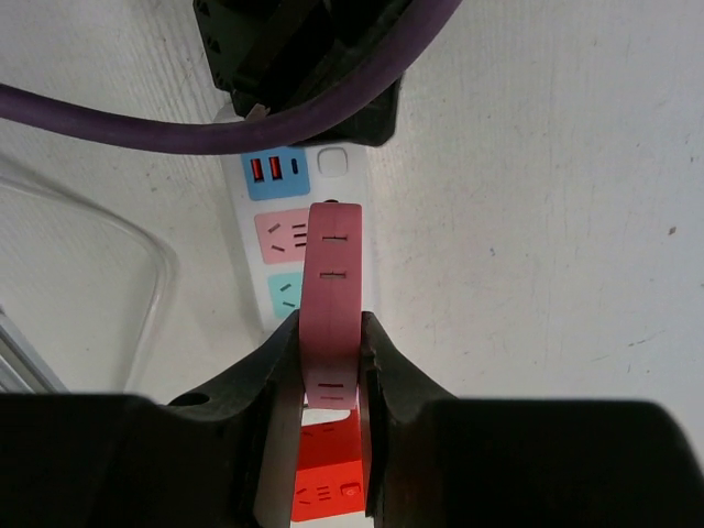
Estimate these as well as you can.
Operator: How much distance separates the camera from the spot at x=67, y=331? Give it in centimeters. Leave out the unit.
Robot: 30.7
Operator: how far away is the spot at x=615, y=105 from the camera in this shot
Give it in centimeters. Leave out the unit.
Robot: 26.8
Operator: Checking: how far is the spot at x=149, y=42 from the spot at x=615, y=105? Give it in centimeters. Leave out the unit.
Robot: 27.5
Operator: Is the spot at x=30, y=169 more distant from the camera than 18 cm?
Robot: yep
